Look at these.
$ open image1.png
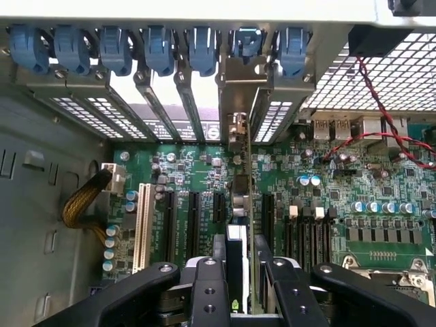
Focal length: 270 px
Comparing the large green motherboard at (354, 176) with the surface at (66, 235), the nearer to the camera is the surface at (66, 235).
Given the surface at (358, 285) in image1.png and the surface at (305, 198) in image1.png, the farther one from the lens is the surface at (305, 198) in image1.png.
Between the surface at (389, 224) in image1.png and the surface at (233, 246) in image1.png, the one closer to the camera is the surface at (233, 246) in image1.png.
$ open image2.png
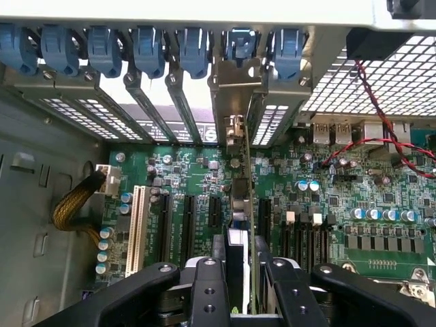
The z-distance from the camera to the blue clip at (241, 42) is 11.6 cm.
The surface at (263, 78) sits 12.4 cm from the camera.
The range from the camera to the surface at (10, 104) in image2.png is 13.7 cm.
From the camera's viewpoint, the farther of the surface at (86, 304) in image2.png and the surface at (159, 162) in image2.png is the surface at (159, 162) in image2.png.
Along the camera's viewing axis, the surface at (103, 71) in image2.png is 12.1 cm out.
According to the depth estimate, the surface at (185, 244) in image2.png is 21.5 cm from the camera.
